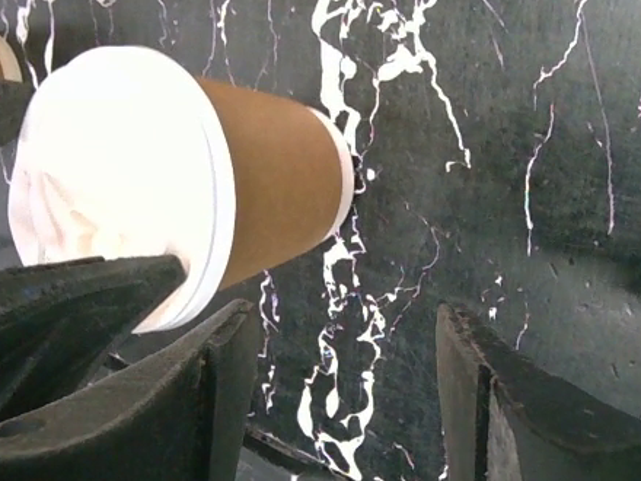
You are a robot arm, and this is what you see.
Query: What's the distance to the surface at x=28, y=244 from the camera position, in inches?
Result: 8.4 in
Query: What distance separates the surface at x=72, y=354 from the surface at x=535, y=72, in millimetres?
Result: 167 mm
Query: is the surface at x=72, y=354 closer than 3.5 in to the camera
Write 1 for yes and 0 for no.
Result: 0
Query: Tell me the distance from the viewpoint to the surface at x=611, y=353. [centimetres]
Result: 21.3 cm
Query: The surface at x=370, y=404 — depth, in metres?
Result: 0.283 m
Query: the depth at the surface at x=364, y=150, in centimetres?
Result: 25.6 cm
